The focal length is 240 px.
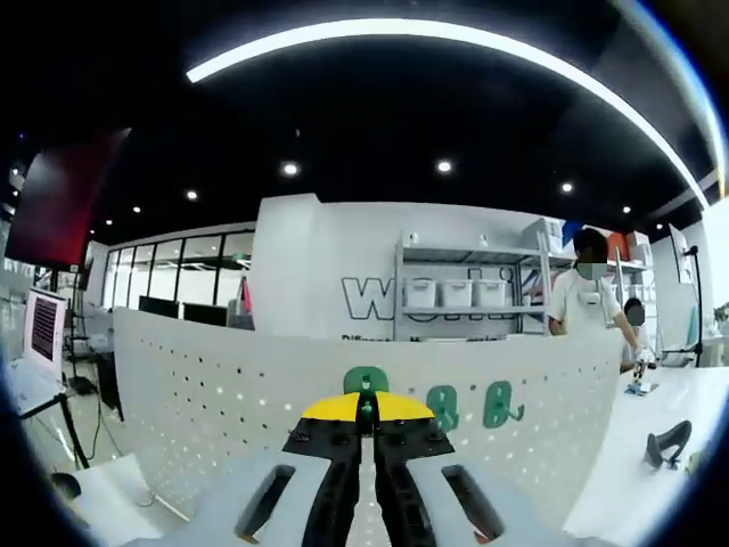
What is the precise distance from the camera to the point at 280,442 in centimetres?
17.4

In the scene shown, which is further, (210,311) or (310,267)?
(210,311)

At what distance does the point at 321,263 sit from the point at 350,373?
102.47 inches

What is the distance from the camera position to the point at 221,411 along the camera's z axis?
182 millimetres

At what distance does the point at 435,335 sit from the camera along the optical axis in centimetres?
245.6

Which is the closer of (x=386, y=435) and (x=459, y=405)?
(x=386, y=435)

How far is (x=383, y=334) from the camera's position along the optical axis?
2506mm

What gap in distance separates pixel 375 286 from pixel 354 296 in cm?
24.6

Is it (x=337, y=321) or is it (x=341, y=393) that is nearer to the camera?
(x=341, y=393)

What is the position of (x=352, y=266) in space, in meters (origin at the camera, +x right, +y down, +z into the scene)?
(-0.174, -0.172, 2.631)

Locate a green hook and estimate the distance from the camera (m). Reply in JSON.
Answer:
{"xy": [365, 384], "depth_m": 0.122}

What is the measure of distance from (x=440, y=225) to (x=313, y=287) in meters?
1.600

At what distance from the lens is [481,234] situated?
2.619 metres

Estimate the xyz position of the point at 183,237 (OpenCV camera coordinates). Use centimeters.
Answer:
(-340.0, -81.5, 342.9)

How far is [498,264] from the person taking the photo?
99.34 inches

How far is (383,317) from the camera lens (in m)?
2.532

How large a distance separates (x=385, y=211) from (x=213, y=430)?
275.5cm

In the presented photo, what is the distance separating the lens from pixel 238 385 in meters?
0.185
